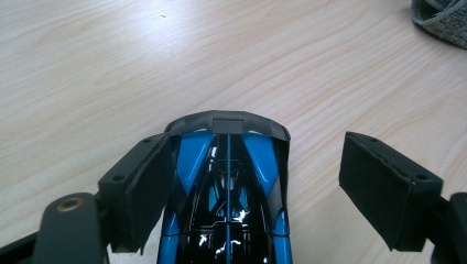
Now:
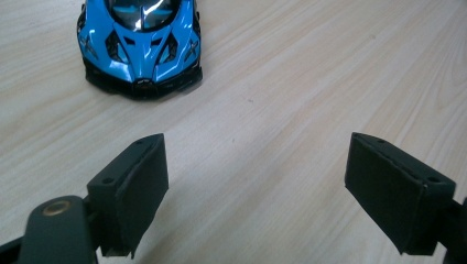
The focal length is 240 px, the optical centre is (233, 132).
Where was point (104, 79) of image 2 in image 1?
out of view
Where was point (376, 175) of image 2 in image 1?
on the gripper
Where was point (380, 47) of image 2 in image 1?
out of view
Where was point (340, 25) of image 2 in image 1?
out of view
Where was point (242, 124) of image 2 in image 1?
out of view
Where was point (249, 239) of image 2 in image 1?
out of view
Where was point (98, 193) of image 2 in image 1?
on the gripper
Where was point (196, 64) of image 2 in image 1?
out of view
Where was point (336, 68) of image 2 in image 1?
out of view
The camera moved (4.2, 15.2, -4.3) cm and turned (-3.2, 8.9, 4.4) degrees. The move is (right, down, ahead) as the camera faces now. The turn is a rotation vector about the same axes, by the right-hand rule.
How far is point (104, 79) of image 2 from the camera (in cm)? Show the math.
In image 1: out of view, so can't triangulate
Depth ≈ 13.3 cm
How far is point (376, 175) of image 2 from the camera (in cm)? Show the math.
In image 1: it moves with the camera, so can't triangulate
Depth ≈ 7.7 cm
